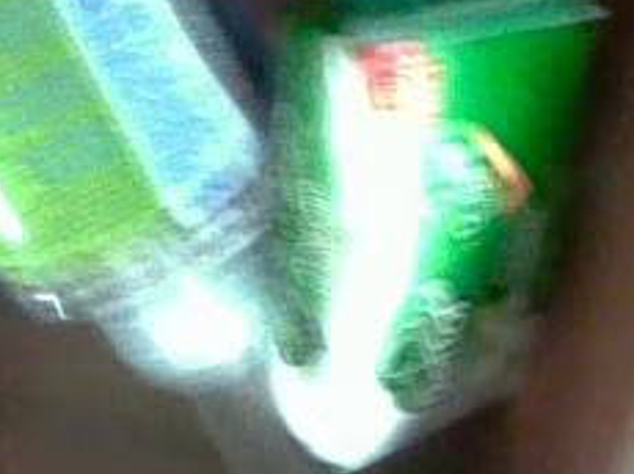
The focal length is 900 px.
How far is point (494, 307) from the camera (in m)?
0.172
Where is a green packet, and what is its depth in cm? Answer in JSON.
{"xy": [431, 89], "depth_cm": 14.6}
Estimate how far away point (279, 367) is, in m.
0.174
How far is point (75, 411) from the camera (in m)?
0.225
